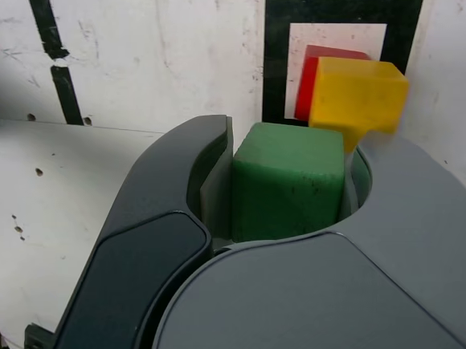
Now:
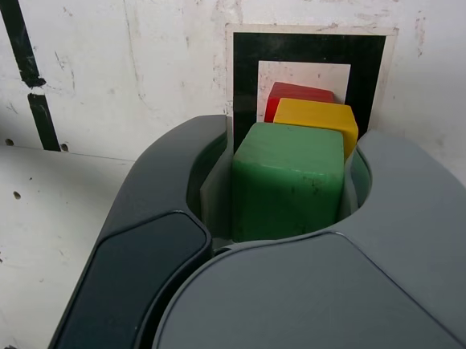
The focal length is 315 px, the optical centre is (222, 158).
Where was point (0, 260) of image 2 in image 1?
[22, 238]
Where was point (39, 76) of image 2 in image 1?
[62, 47]
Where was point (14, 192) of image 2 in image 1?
[36, 169]
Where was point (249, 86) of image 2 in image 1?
[280, 50]
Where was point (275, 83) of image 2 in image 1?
[308, 46]
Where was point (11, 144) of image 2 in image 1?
[33, 119]
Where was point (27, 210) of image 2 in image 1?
[49, 187]
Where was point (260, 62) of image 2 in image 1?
[292, 25]
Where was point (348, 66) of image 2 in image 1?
[384, 25]
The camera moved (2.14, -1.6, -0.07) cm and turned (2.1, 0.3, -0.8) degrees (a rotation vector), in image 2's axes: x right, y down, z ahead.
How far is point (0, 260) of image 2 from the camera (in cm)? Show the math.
Match in image 1: (22, 238)
Lens distortion: small
Corrected for the turn = (22, 238) rotated by (-2.1, -0.3, 0.8) degrees = (16, 248)
Parallax in x = 16 - 0 = 16 px
Pixels from centre = 16 - 222 = -206 px
Depth = (focal length * move right - pixels from centre * move ahead) / parallax = (315 * 2.14 - (-206) * (-0.07)) / 16 = (674.1 - 14.42) / 16 = 659.68 / 16 = 41.2 cm
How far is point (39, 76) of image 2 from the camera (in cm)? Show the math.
Match in image 1: (62, 47)
Lens distortion: small
Corrected for the turn = (62, 47) rotated by (-2.1, -0.3, 0.8) degrees = (63, 57)
Parallax in x = 63 - 39 = 24 px
Pixels from centre = 63 - 222 = -159 px
Depth = (focal length * move right - pixels from centre * move ahead) / parallax = (315 * 2.14 - (-159) * (-0.07)) / 24 = (674.1 - 11.13) / 24 = 662.97 / 24 = 27.6 cm
